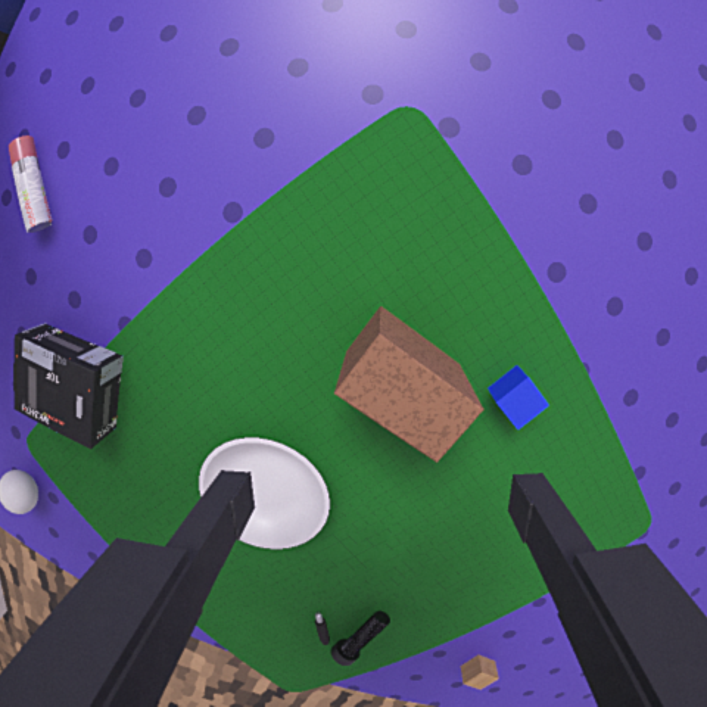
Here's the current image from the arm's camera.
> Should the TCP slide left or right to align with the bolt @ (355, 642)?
Left.
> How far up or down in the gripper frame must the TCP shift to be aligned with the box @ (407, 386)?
Up 0.5 inches.
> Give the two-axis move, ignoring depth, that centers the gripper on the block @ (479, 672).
Right 3.7 inches / down 11.6 inches.
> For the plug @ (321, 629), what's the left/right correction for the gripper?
Left 2.0 inches.
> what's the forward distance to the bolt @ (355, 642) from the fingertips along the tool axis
Approx. 5.9 inches.
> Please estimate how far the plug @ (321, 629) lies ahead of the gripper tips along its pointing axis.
Approx. 6.2 inches.
